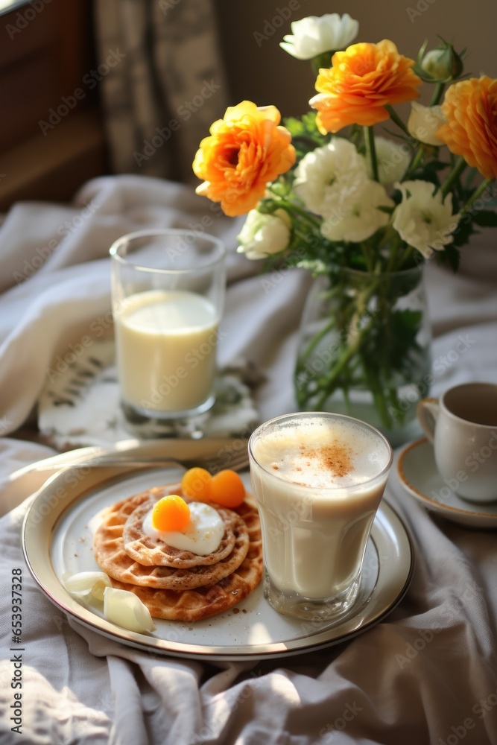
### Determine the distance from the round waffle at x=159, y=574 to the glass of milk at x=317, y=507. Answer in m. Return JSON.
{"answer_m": 0.113}

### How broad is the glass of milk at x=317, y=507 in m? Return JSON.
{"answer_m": 0.074}

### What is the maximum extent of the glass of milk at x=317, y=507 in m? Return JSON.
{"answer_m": 0.129}

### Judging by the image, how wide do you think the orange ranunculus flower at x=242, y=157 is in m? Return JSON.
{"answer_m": 0.069}

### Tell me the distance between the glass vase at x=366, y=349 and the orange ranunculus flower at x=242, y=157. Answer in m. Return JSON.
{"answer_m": 0.206}

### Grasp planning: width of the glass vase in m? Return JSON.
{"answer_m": 0.099}

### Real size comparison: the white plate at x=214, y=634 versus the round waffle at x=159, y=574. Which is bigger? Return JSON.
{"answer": "white plate"}

